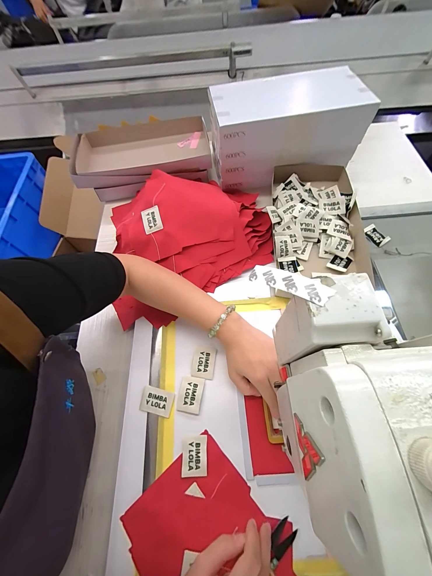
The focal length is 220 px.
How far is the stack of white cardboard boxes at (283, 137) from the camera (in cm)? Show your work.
Edges: (212, 133), (378, 108)
Real size: about 39.2 cm
Size in the image = sqrt((378 - 212)^2 + (133 - 108)^2) = 168 px
Depth = focal length * real size / size in the image = 220 * 39.2 / 168 = 51.3 cm
